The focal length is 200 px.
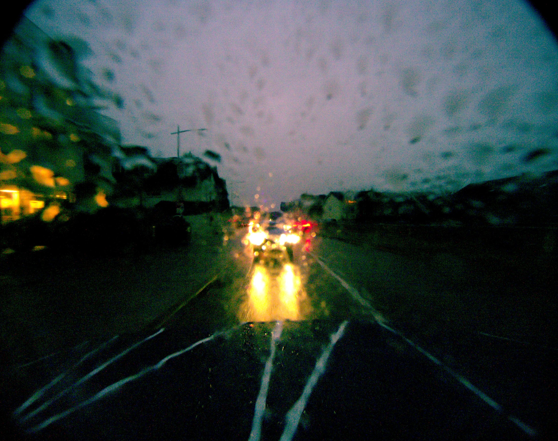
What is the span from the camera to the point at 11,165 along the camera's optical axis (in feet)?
28.1

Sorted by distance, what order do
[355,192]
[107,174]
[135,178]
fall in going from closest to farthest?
[107,174] → [135,178] → [355,192]

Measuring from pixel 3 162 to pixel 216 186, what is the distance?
2627 centimetres

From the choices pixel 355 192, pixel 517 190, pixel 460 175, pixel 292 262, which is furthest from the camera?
pixel 355 192

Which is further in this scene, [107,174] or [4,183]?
[107,174]

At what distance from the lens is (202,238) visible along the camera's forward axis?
58.6 ft

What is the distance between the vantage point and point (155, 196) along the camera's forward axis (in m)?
24.3

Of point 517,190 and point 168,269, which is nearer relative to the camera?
point 168,269

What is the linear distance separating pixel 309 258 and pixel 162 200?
22.9m

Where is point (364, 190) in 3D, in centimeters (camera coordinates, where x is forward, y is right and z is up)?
(4721, 2034, 764)

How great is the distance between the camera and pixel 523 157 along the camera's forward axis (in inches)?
1192

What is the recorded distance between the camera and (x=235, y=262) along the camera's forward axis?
7995mm

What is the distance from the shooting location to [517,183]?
97.1 feet

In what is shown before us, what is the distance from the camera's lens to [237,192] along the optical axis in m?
34.4

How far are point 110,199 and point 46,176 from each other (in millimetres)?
3867

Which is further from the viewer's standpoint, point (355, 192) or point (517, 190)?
point (355, 192)

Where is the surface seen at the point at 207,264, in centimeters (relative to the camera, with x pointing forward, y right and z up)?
(749, -277, -160)

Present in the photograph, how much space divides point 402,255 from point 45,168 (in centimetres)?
1775

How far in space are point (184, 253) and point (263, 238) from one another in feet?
13.8

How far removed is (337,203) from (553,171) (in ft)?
116

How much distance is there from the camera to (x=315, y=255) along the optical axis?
9305mm

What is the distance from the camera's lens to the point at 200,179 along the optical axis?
2434cm

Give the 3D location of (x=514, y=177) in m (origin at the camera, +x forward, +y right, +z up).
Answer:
(31.38, 37.55, 7.16)
